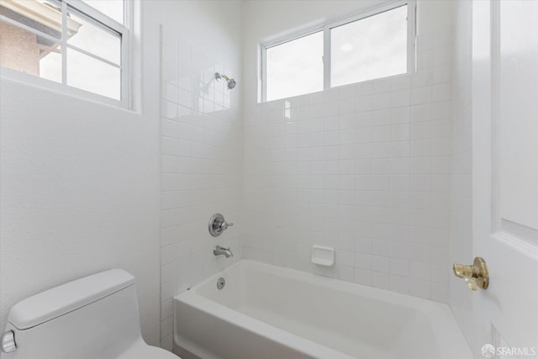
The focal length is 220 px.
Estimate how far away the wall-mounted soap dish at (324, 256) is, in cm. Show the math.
Opposite edges: (311, 256), (335, 256)
Real size ≈ 18.1 cm
Size in the image = 335 - 311 = 24 px
Depth = focal length × real size / size in the image = 220 × 18.1 / 24 = 165.9 cm
